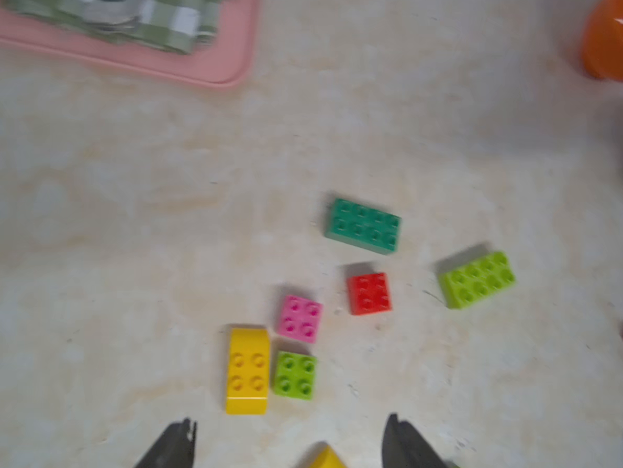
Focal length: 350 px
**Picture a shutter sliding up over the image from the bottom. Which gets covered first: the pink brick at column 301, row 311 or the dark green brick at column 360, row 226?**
The pink brick.

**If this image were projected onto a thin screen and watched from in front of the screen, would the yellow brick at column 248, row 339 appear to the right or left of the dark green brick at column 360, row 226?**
Left.

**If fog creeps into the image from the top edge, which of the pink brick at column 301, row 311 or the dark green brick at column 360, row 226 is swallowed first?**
The dark green brick.

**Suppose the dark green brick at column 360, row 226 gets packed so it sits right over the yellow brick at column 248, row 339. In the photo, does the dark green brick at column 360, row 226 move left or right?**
Left.

